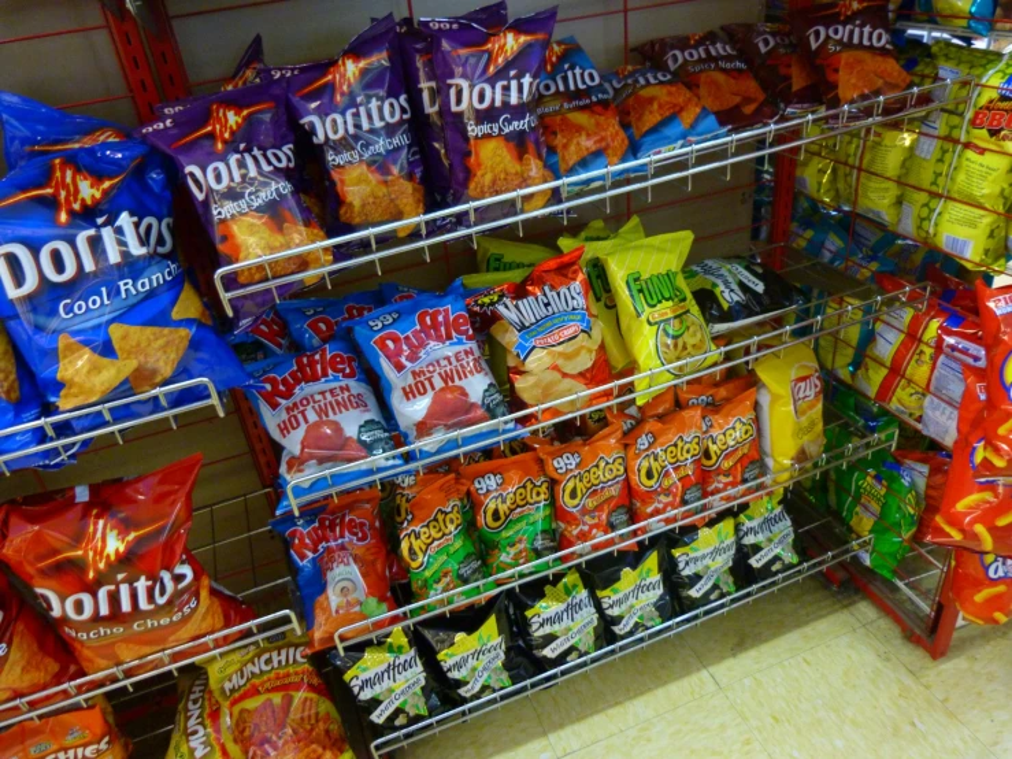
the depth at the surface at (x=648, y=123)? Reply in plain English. I'd say 124.6 cm.
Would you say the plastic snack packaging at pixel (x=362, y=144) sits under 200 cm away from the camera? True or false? True
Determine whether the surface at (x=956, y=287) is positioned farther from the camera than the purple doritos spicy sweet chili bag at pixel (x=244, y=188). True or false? True
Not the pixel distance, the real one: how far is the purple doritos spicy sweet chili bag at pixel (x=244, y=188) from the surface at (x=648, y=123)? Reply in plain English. Estimated: 47.3 cm.
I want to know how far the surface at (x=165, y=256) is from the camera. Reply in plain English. Its depth is about 111.9 cm.
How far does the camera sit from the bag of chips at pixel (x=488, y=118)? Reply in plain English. Close to 113.8 cm.
